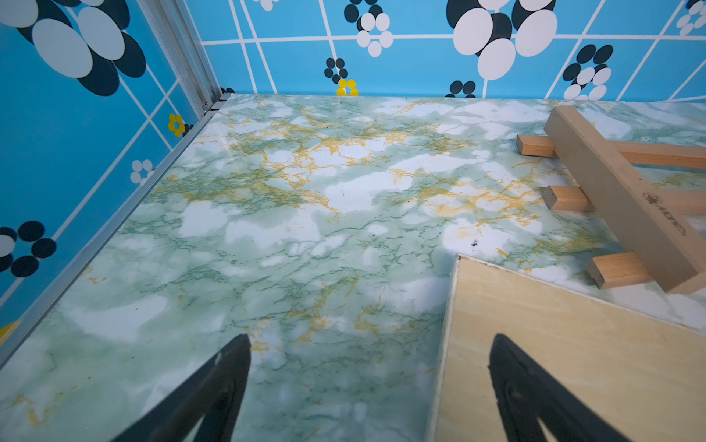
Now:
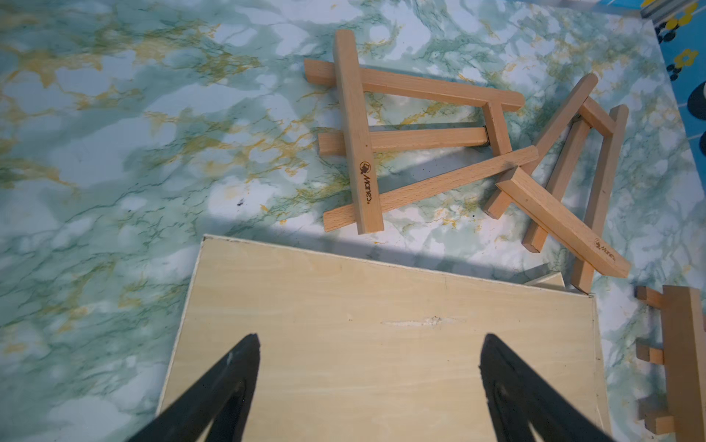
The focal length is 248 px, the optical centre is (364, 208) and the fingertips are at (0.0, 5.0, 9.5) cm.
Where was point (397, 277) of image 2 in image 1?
out of view
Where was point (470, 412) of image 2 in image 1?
out of view
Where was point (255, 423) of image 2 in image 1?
out of view
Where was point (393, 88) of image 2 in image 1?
[625, 149]
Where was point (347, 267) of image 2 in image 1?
[674, 338]
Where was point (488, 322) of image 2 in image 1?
out of view
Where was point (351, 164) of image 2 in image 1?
[630, 195]
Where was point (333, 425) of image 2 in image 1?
out of view
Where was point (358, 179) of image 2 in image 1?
[650, 209]
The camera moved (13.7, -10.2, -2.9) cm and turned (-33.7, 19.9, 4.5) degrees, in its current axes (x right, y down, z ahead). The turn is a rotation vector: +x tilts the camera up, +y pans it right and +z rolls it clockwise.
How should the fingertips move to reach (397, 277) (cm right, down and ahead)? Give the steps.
Same point in image 1: out of view, so can't triangulate
Depth: about 26.1 cm
Right of the camera: about 3.5 cm
Down from the camera: about 6.8 cm
Offset = (right, down, depth) - fingertips = (3.5, 6.8, 26.1) - (0.0, 5.0, 9.5) = (3.5, 1.8, 16.6) cm
If I closed now, would that point be between the fingertips? no
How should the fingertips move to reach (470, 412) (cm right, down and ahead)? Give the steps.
Same point in image 1: out of view, so can't triangulate
Depth: about 26.6 cm
Right of the camera: about 11.4 cm
Down from the camera: about 20.6 cm
Offset = (right, down, depth) - fingertips = (11.4, 20.6, 26.6) - (0.0, 5.0, 9.5) = (11.4, 15.6, 17.1) cm
If I closed now, would that point be between the fingertips? no
